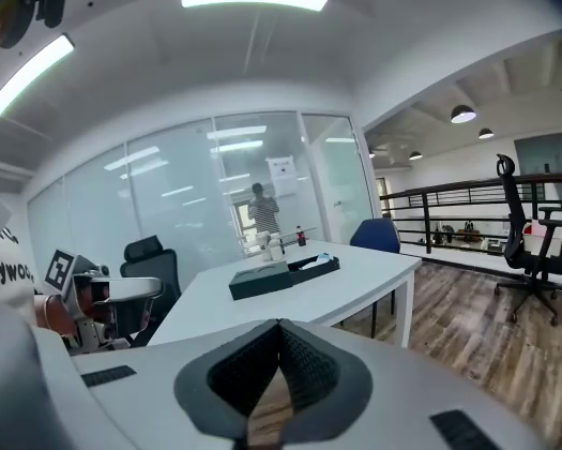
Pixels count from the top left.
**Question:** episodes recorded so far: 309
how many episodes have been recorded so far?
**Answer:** 309 episodes have been recorded so far.

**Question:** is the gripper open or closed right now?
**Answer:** closed, tips together

**Question:** For this image, determine the depth of the person @ x=267, y=214. Use m.
**Answer:** Approximately 1.86 m.

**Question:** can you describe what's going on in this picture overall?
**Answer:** it's a wide fisheye view of a bright office with a white table, a few chairs and a frosted glass partition behind it. a dark open box and some small bottles sit on the table. on the right there's wood-look flooring and a black railing.

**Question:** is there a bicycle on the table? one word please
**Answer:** no

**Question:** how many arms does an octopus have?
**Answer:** eight arms

